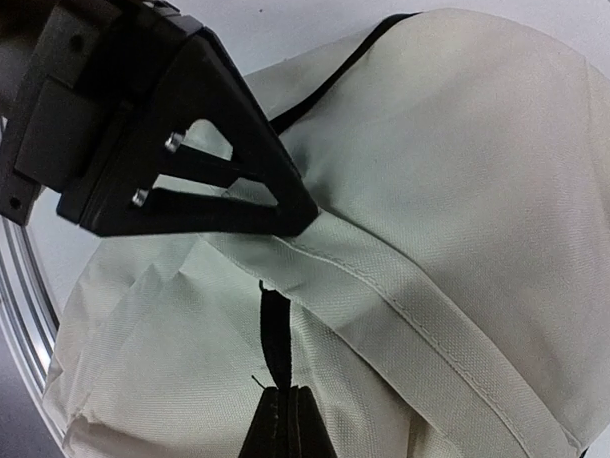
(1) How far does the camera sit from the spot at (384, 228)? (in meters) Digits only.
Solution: 0.132
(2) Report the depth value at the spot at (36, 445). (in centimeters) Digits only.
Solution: 27.1
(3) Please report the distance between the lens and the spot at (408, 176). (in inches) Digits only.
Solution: 5.4
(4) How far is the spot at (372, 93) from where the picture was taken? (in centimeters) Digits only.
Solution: 17.2
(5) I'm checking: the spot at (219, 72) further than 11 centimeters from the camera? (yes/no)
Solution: No
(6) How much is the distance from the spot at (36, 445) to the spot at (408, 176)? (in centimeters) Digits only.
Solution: 48.6
